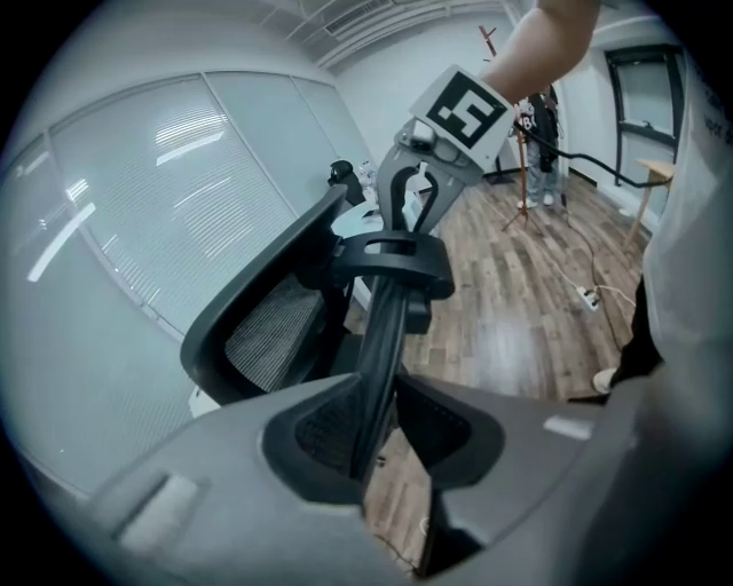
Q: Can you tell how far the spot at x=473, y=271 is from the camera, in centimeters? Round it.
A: 134
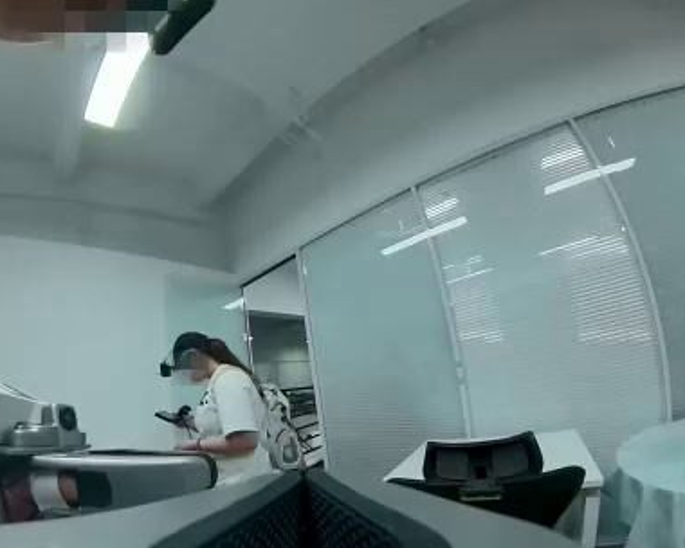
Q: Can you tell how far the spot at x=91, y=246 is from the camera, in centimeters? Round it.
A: 194
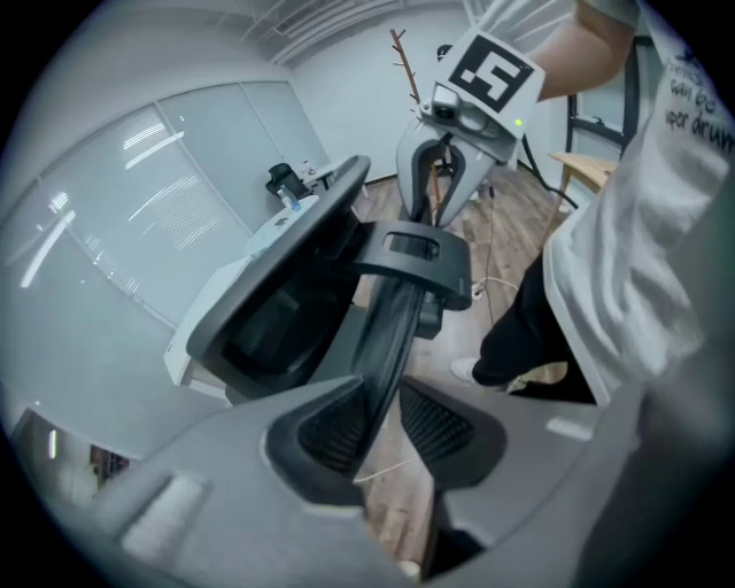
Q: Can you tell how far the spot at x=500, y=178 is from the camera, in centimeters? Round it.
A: 202
